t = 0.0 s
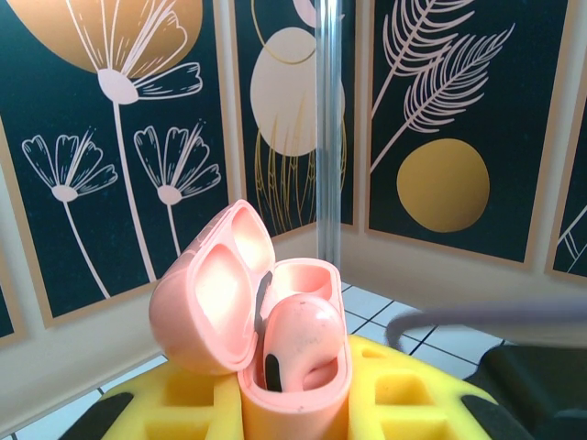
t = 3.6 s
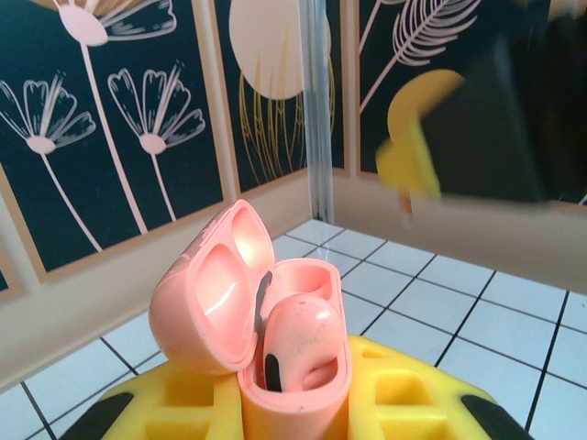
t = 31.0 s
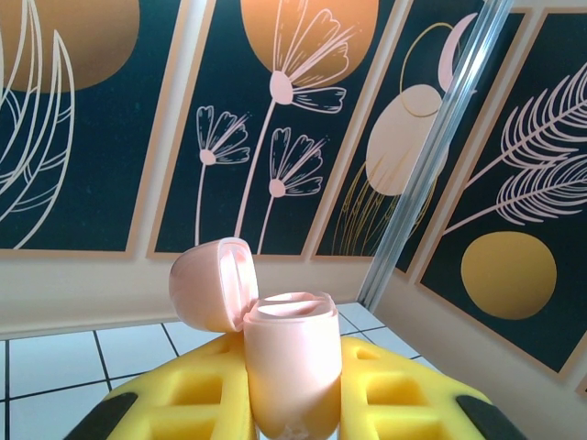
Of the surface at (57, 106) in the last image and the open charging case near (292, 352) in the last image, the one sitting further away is the surface at (57, 106) in the last image.
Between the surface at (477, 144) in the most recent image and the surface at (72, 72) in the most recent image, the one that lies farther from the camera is the surface at (477, 144) in the most recent image.
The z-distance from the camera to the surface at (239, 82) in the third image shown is 530 millimetres.
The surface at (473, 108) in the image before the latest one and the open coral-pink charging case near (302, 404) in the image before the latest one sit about 117 millimetres from each other.
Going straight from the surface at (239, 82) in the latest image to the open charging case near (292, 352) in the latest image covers 521 millimetres.
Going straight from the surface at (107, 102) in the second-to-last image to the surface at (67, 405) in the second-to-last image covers 389 millimetres.
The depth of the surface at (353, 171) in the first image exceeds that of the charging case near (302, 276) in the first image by 717 millimetres.
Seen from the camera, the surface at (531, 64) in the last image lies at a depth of 714 millimetres.
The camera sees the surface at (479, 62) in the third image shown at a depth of 776 millimetres.
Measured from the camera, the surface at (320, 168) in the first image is 837 millimetres away.
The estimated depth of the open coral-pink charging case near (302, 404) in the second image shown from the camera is 60 millimetres.
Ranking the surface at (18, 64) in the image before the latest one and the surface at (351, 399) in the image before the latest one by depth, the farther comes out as the surface at (18, 64) in the image before the latest one.
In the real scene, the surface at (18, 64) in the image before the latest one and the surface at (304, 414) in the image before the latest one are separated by 526 millimetres, point to point.
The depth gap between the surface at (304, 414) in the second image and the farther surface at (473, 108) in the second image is 70 millimetres.
